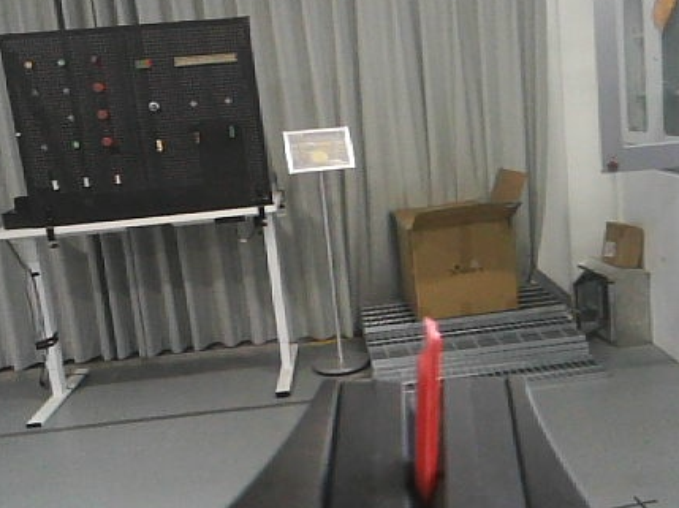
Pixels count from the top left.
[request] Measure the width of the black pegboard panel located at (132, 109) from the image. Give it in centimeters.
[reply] 93.8
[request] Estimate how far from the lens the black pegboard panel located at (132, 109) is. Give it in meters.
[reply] 3.126
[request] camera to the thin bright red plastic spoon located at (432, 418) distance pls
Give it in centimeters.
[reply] 9.1
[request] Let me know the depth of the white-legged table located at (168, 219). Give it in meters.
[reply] 3.202
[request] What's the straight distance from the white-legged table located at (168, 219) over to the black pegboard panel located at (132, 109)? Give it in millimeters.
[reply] 457
